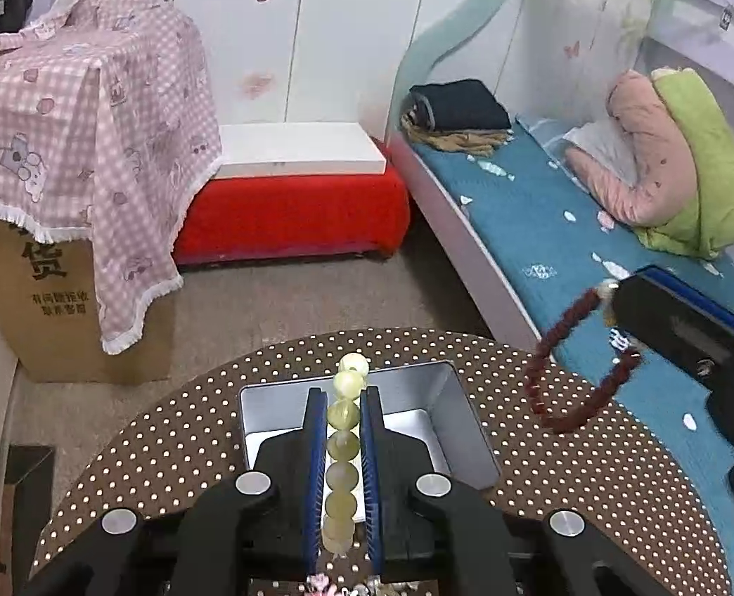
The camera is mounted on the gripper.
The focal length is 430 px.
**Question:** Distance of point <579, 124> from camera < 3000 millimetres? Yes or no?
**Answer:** Yes.

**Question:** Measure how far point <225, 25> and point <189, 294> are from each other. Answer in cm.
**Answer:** 88.4 centimetres.

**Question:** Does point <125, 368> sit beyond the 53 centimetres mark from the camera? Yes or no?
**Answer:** Yes.

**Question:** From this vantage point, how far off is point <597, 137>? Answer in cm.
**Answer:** 133.4 centimetres.

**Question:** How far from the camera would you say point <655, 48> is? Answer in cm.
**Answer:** 142.3 centimetres.

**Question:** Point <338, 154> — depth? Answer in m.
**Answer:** 1.303 metres.

